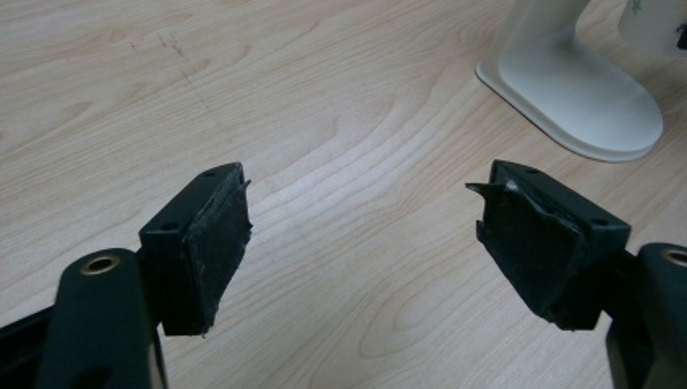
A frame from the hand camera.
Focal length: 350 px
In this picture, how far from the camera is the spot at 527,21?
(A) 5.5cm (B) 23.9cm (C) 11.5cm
B
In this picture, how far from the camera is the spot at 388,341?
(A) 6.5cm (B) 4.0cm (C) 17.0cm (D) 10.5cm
C
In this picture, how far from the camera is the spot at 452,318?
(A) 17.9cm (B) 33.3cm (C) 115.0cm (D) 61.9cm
A
